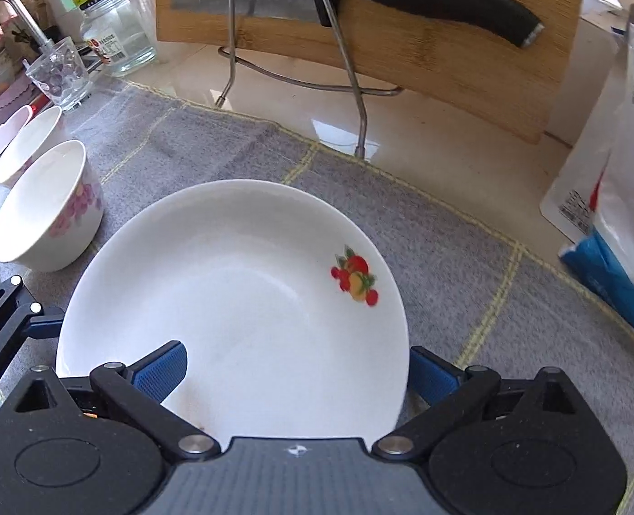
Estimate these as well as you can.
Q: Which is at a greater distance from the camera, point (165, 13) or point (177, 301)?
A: point (165, 13)
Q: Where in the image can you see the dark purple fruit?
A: The camera can't see the dark purple fruit from here.
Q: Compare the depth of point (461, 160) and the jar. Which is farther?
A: the jar
